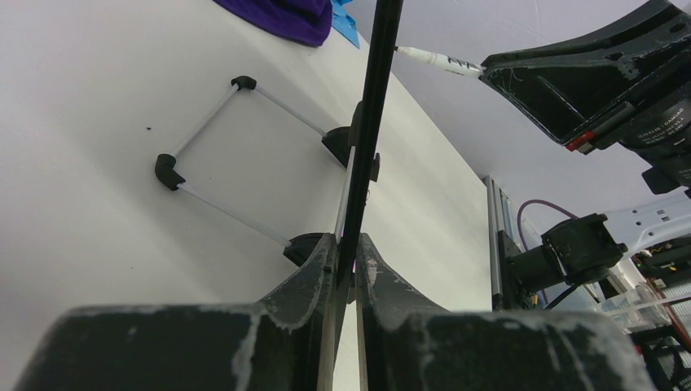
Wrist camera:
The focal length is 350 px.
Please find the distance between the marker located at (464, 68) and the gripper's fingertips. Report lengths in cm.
It's 18 cm.
